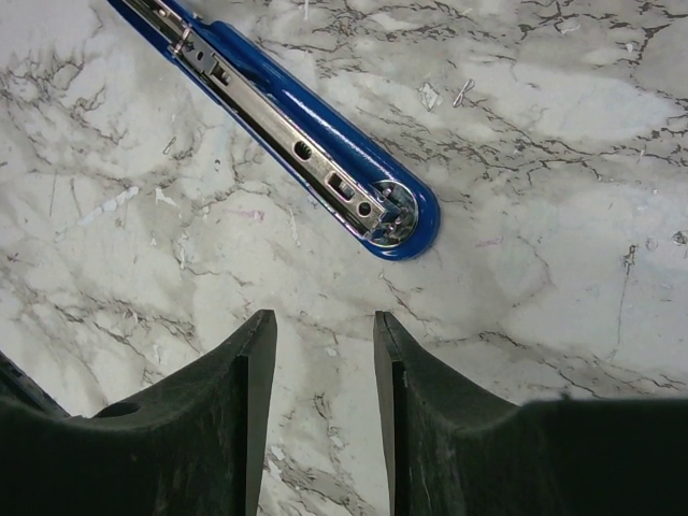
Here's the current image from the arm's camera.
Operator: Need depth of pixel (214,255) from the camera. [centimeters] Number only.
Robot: 25.2
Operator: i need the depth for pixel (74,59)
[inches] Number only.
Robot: 11.3
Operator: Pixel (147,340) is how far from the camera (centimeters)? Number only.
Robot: 28.0
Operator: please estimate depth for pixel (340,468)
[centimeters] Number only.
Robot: 23.0
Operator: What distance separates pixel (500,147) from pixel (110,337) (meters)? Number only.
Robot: 0.256
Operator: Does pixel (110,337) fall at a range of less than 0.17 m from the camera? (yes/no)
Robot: No
